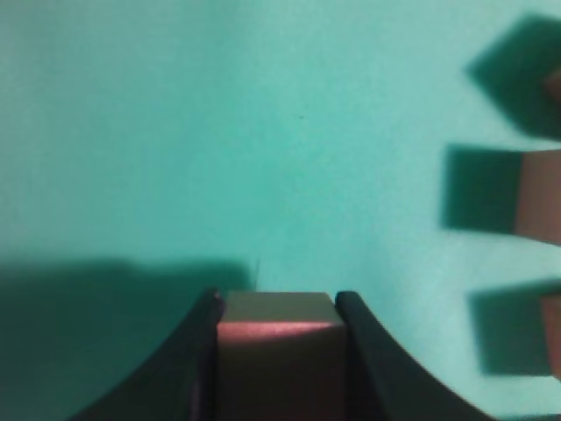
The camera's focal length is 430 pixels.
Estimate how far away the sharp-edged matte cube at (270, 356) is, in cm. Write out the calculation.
True size ≈ 2.7 cm
Opposite edges: (217, 356), (344, 356)
Size in the image = 344 − 217 = 127 px
Depth = focal length × true size ÷ size in the image = 430 × 2.7 ÷ 127 = 9.1 cm
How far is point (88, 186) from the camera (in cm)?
15.7
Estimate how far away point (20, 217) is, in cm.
15.8
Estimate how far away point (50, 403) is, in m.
0.158
